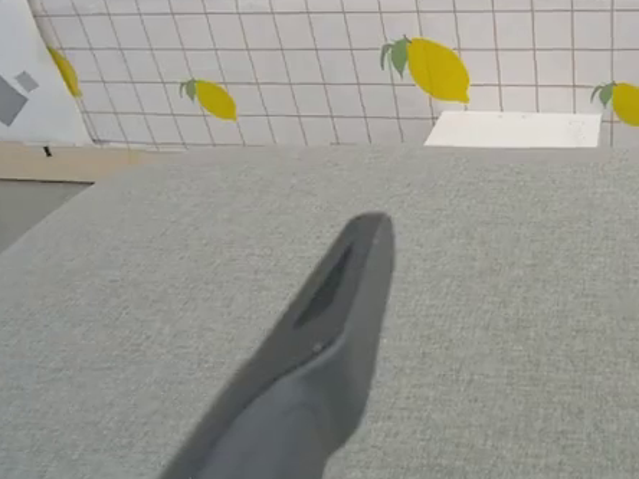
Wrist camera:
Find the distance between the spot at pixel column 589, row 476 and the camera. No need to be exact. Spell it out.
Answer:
Eight inches.
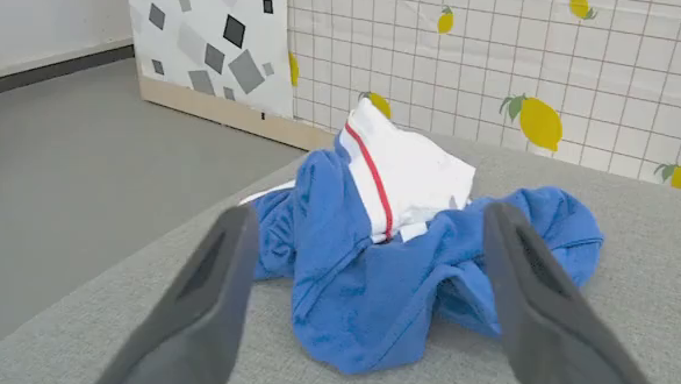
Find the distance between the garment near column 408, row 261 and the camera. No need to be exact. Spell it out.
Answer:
Twelve inches.
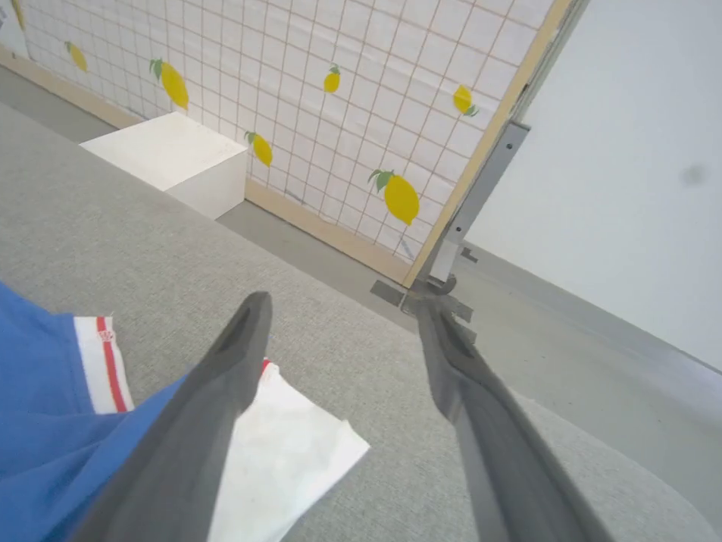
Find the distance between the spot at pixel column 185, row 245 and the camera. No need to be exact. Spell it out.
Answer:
Twelve inches.
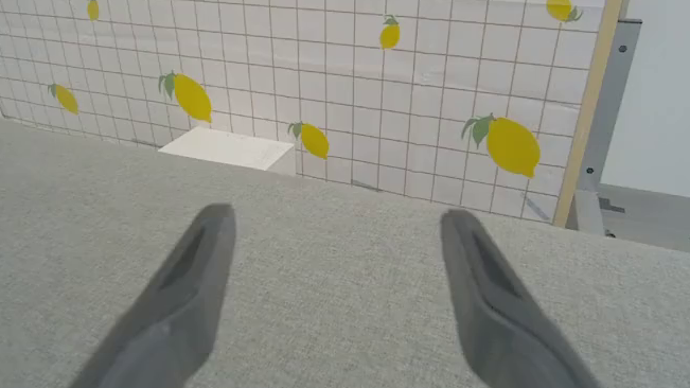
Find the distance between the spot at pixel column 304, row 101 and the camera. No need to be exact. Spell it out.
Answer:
Thirty-six inches.
